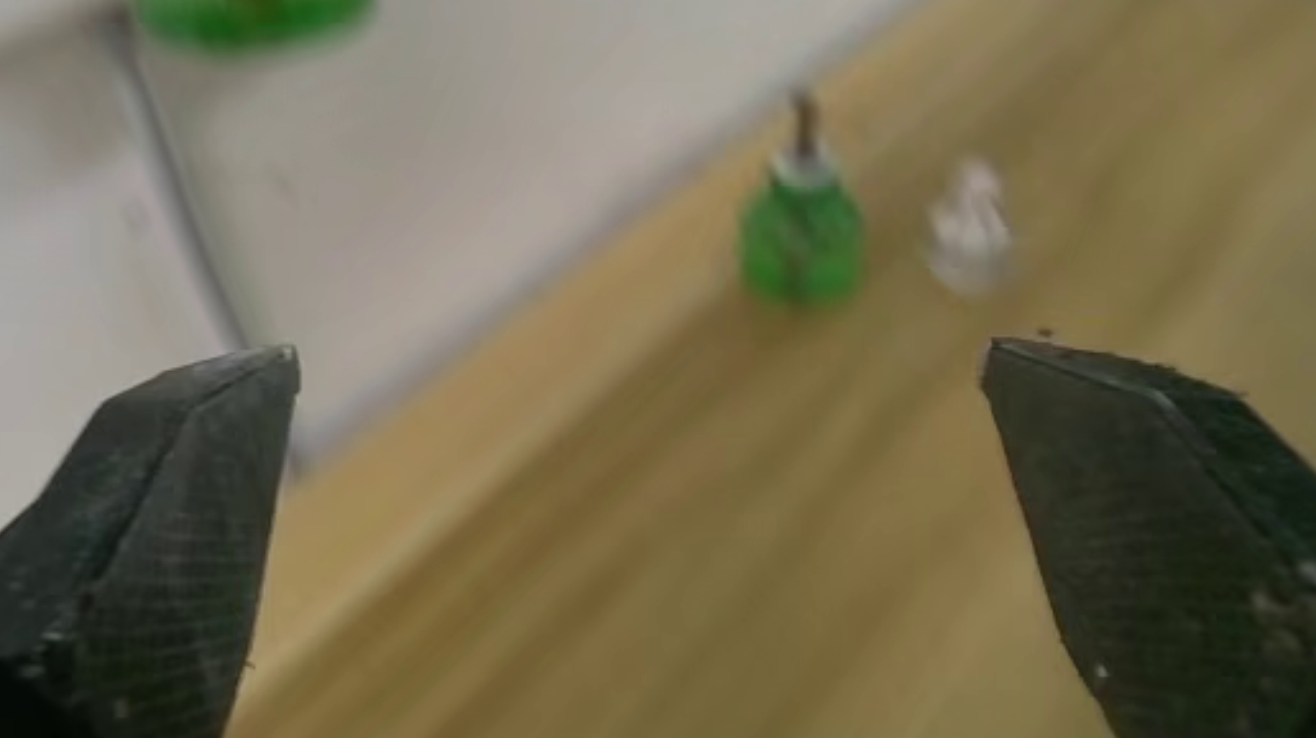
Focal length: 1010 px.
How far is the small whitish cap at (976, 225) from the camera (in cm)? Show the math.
Actual size ~ 2.6 cm
Edges: (931, 225), (1008, 225)
Size in the image = 1008 - 931 = 77 px
Depth = focal length * actual size / size in the image = 1010 * 2.6 / 77 = 34.1 cm
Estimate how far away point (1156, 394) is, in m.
0.080
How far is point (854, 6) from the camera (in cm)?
48.2
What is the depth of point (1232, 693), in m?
0.066
